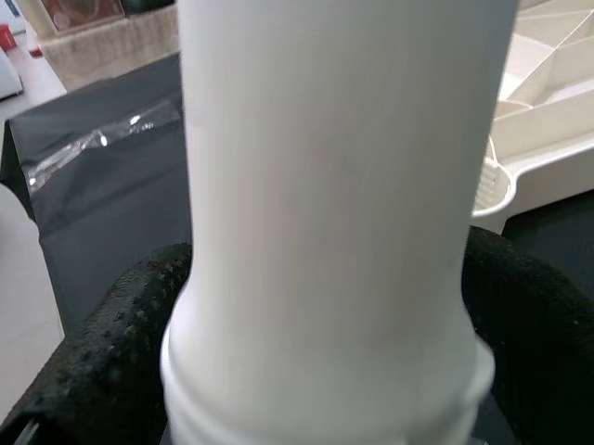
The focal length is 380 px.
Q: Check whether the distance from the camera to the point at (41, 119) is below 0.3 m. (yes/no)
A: No
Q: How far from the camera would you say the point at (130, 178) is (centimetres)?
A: That's 34.6 cm.
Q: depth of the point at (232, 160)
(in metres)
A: Roughly 0.056 m from the viewpoint.
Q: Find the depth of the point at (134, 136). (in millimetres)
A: That's 409 mm.
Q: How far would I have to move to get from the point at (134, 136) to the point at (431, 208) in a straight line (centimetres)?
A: Straight line: 41.7 cm.
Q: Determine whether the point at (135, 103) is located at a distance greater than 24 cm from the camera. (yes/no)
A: Yes
